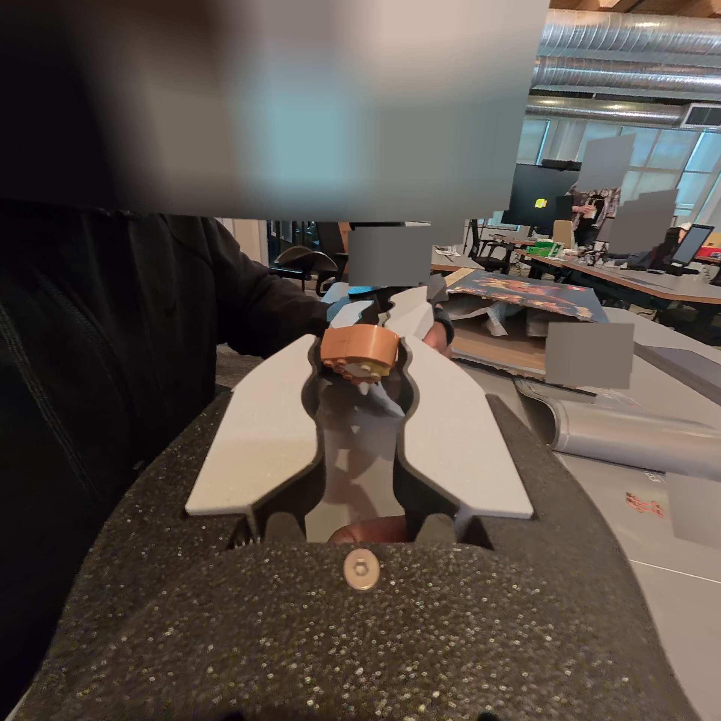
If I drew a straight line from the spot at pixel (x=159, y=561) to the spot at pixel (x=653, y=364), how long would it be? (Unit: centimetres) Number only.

65.3

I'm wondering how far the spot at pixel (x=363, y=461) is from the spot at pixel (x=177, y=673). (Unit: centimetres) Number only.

21.9

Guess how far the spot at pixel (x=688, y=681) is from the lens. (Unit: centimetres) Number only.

14.2

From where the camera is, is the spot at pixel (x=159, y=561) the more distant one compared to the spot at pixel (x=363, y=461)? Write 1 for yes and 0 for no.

0

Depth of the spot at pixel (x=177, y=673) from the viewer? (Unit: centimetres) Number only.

3.9

